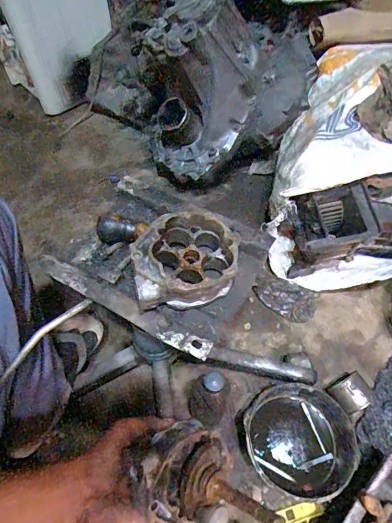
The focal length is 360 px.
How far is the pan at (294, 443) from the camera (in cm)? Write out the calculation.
Endpoints: (301, 384), (302, 499)
True size ≈ 21.9 cm
Size in the image = √((302 − 301)² + (499 − 384)²) = 115 px
Depth = focal length × true size / size in the image = 360 × 21.9 / 115 = 68.6 cm
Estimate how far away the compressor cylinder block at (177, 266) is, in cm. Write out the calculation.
Endpoints: (130, 257), (238, 257)
True size ≈ 12.1 cm
Size in the image = 238 − 130 = 108 px
Depth = focal length × true size / size in the image = 360 × 12.1 / 108 = 40.3 cm
